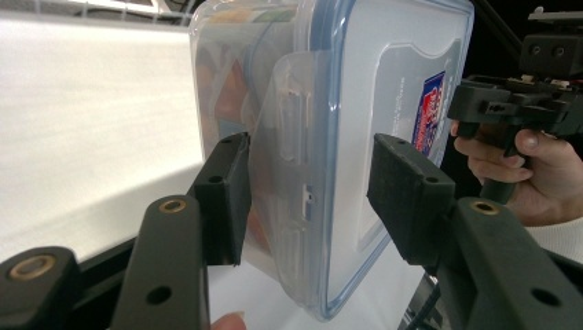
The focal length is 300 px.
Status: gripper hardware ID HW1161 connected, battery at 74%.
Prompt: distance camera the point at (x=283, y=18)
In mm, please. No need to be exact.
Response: 100 millimetres.

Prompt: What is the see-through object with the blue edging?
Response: It's a clear plastic storage container.

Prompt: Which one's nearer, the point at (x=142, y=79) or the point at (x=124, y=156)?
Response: The point at (x=124, y=156).

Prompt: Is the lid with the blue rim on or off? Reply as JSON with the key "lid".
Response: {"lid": "on"}

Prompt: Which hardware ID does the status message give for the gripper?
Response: The gripper's hardware ID is HW1161.

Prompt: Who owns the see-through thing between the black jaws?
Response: Can't tell from the photo.

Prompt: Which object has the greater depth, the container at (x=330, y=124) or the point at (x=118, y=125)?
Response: The point at (x=118, y=125).

